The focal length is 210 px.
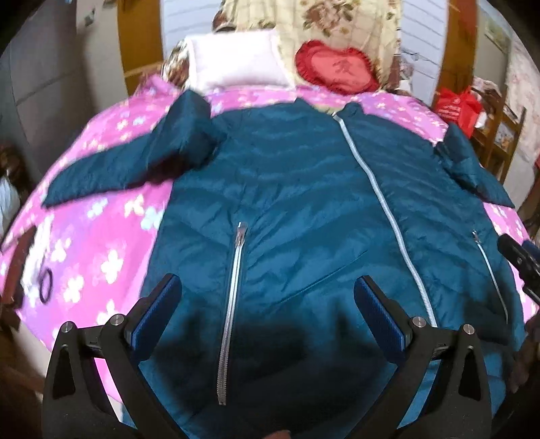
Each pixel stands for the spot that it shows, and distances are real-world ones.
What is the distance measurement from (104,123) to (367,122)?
76.8 centimetres

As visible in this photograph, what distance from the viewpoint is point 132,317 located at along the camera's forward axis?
0.065m

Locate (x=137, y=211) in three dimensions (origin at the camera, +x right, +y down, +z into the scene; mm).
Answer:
(-174, -13, 239)

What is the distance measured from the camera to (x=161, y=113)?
0.496 m

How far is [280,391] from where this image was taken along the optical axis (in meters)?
0.105

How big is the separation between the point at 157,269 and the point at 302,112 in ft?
1.329

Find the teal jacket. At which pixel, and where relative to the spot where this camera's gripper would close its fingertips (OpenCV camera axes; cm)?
[303, 209], offset (3.9, -4.7, 8.6)

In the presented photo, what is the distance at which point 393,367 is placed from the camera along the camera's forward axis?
0.351ft

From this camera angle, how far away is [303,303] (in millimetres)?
151

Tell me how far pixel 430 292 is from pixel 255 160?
0.273 m

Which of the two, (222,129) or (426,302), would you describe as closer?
(426,302)

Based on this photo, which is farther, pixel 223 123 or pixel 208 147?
pixel 223 123

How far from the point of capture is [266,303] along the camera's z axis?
6.08 inches

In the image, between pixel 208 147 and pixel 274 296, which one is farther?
pixel 208 147

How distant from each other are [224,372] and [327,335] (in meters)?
0.080

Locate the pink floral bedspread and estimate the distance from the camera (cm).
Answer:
[101, 243], 20.3 cm

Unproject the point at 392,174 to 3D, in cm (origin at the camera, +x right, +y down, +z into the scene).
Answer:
(19.9, -7.4, 28.3)

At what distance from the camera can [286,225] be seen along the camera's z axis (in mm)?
204

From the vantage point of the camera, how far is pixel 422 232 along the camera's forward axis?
0.655 feet
